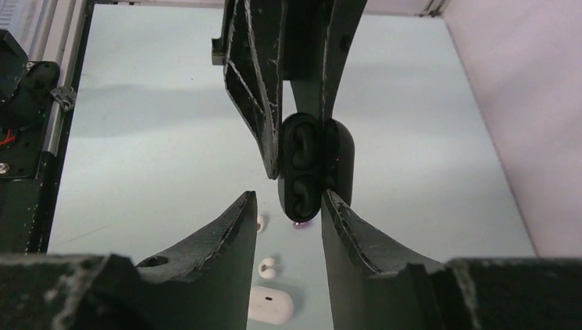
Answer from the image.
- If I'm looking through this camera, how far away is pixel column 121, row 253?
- 0.440 metres, roughly.
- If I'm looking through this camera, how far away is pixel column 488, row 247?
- 0.520 metres, roughly.
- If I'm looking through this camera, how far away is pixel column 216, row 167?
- 0.508 metres, roughly.
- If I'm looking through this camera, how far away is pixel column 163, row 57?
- 0.580 metres, roughly.
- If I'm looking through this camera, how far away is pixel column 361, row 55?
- 0.647 metres, roughly.
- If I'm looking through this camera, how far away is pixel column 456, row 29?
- 0.698 metres, roughly.
